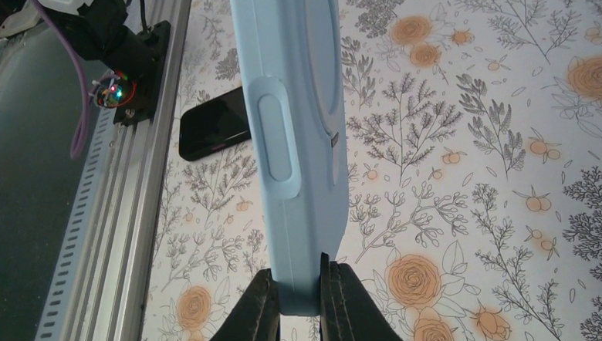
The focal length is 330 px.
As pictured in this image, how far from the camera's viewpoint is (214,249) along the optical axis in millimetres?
335

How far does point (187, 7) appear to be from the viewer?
0.57 metres

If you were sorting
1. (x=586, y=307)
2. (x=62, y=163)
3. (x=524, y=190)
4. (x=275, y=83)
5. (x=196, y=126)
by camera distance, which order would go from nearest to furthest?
1. (x=275, y=83)
2. (x=586, y=307)
3. (x=524, y=190)
4. (x=196, y=126)
5. (x=62, y=163)

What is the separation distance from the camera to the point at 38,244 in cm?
44.0

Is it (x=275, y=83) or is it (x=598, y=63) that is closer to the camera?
(x=275, y=83)

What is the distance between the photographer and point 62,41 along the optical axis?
41.5 cm

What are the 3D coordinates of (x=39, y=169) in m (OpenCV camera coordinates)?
(-0.417, -0.002, 0.519)

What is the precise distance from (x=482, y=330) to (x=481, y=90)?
0.650 ft

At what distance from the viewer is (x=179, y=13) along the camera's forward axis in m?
0.56

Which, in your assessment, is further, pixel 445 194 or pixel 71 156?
pixel 71 156

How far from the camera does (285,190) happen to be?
7.9cm

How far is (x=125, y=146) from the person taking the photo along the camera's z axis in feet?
1.51

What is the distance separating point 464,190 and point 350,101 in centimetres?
14.4

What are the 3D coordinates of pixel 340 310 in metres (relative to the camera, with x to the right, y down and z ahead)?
(0.008, 0.028, 0.067)

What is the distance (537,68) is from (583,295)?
0.19 m

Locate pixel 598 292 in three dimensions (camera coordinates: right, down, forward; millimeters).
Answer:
(188, 77, 210)

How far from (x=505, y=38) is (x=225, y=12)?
391 mm

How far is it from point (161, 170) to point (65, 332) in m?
0.20

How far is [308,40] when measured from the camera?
75 mm

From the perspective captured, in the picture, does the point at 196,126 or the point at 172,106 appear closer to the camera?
the point at 196,126

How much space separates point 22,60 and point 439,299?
3.162 ft

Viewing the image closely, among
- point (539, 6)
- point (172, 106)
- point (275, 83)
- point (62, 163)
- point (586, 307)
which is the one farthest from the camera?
point (62, 163)

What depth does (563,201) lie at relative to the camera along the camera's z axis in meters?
0.24
